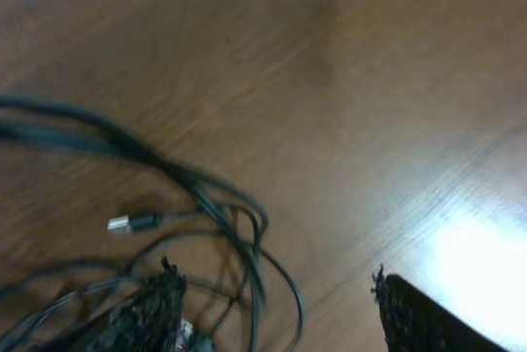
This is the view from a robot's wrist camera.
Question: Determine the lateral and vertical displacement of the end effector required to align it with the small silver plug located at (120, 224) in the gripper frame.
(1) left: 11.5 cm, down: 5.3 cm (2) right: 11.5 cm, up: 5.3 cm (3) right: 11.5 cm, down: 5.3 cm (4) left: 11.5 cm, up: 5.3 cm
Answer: 1

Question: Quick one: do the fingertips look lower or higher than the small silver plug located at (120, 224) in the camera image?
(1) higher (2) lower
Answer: 2

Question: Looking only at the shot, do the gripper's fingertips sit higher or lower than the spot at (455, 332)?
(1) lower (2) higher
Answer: 2

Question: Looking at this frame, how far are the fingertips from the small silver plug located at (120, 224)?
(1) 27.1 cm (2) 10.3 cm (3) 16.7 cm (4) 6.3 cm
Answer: 3

